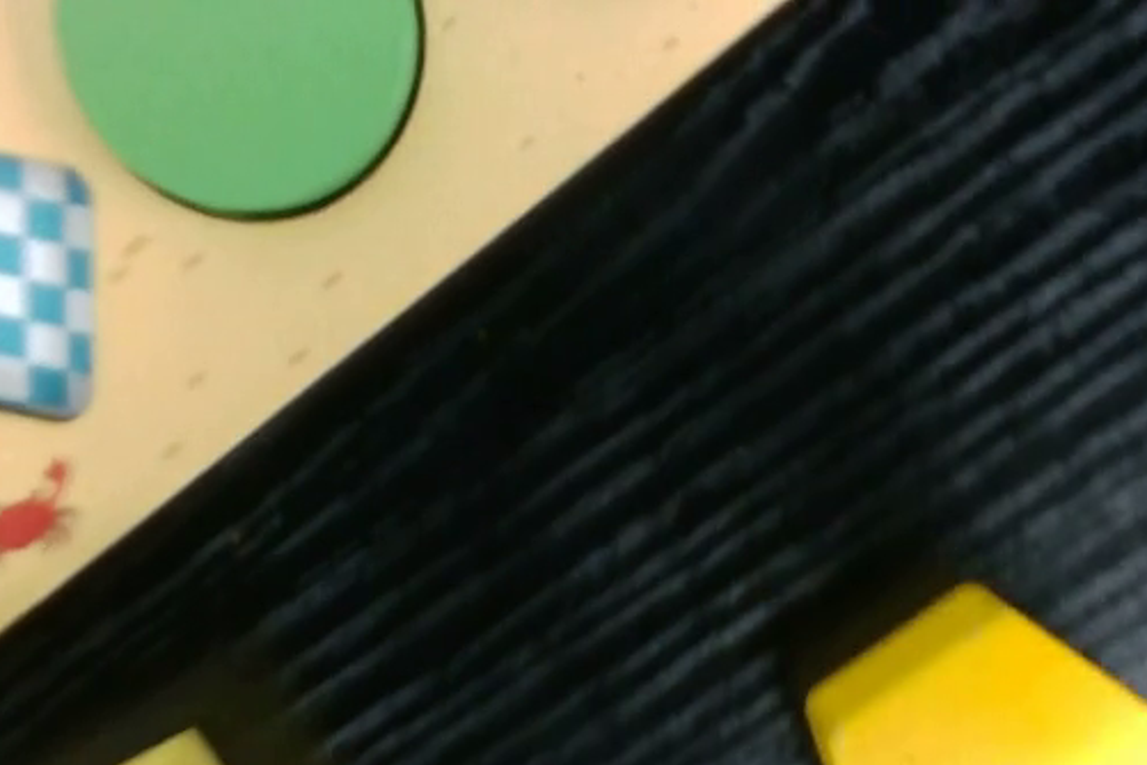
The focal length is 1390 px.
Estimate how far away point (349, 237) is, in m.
0.153
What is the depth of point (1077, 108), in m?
0.148
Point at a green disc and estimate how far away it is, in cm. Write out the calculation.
Pixel: (243, 95)
Edges: (83, 108), (410, 108)
Size in the image = 410 - 83 = 327 px
Actual size ≈ 3.3 cm
Depth = focal length · actual size / size in the image = 1390 · 3.3 / 327 = 14.0 cm
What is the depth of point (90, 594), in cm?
15.9
